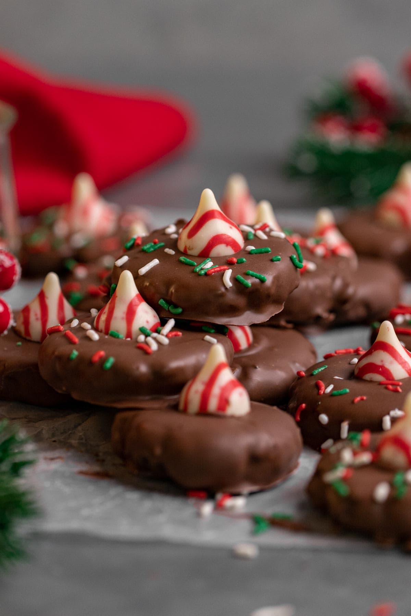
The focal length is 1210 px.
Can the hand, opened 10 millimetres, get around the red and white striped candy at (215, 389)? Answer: no
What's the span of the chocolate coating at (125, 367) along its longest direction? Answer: 59 millimetres
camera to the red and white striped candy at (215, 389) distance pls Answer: 363 millimetres
